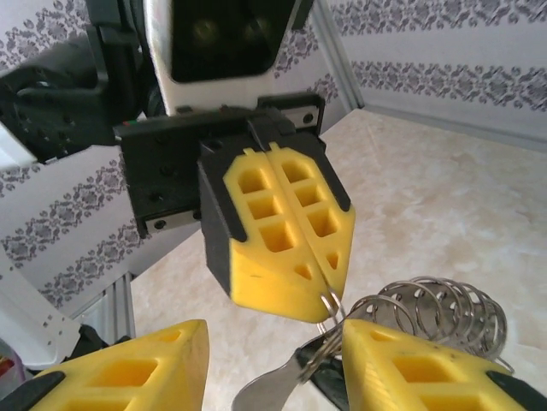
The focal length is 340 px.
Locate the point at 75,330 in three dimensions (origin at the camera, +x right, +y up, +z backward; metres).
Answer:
(-0.287, -0.176, -0.482)

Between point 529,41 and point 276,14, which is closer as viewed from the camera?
point 276,14

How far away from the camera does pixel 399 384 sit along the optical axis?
0.197 feet

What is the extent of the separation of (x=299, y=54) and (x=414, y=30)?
0.919 feet

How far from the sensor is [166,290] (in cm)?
69.8

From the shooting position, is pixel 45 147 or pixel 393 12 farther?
pixel 393 12

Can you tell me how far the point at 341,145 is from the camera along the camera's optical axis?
77.1cm

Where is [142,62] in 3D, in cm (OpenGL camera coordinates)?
(-8.5, 9.4, -21.6)

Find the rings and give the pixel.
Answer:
(440, 304)

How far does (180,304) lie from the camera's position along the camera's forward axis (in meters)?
0.644

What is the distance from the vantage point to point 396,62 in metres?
0.693

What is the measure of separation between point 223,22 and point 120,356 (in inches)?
3.91

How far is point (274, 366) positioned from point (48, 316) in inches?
12.17

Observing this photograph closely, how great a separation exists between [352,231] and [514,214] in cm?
42.9

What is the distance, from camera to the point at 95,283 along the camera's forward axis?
80.6cm

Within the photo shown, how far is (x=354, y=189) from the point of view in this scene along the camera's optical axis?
0.637m

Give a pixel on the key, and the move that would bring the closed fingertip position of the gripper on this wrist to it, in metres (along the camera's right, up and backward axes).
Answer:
[286,387], offset (0.004, -0.030, -0.029)

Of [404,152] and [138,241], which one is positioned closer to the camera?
[404,152]

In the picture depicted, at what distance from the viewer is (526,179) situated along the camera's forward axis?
470mm
